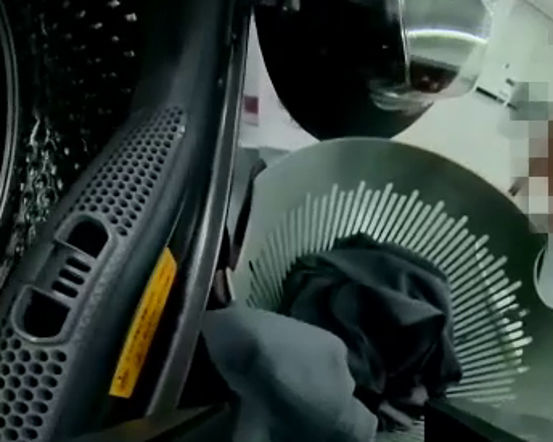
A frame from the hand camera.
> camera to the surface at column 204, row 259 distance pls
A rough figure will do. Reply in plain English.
I'd estimate 20 cm.
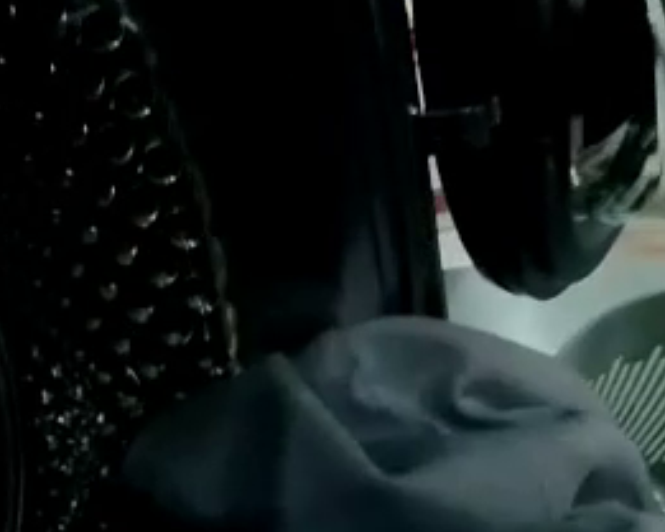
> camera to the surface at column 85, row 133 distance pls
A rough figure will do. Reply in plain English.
I'd estimate 26 cm.
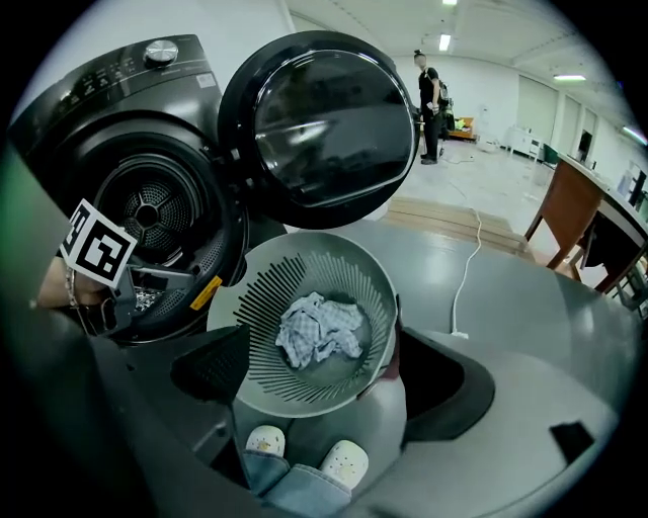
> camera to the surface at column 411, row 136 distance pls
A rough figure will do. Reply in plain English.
I'd estimate 26 cm.
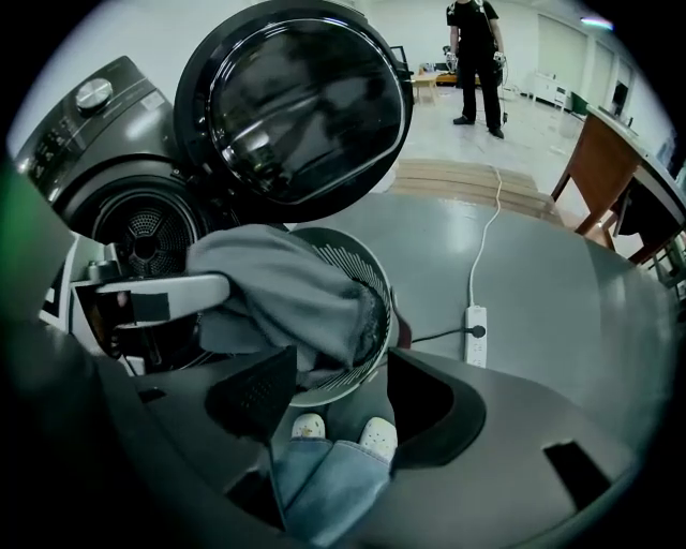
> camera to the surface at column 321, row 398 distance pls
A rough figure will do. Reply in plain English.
I'd estimate 20 cm.
